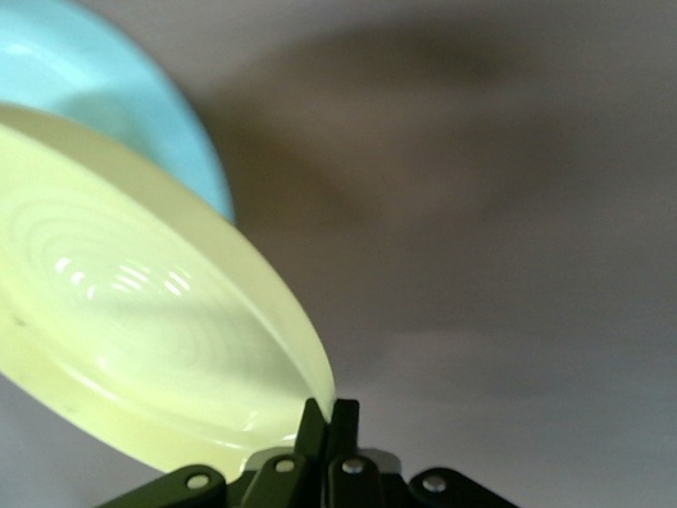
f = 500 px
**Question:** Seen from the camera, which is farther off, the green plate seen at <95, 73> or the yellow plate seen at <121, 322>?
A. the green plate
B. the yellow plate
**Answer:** A

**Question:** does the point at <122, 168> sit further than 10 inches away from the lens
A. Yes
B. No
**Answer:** B

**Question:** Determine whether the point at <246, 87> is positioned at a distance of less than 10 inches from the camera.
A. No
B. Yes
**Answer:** B

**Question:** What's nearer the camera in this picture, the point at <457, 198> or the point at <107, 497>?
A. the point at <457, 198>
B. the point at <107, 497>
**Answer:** A

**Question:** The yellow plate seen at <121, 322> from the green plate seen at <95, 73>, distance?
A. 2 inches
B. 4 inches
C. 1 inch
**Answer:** B

